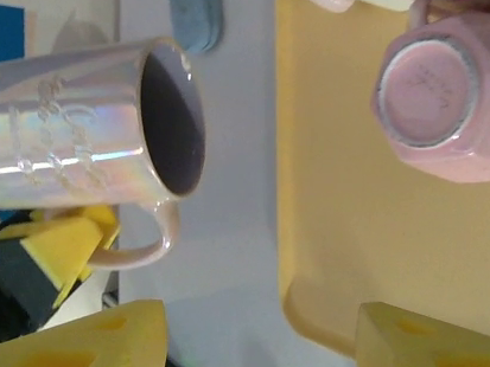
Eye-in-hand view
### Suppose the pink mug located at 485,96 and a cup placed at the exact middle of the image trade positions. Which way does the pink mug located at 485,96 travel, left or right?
left

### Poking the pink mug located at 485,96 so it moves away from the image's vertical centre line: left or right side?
left

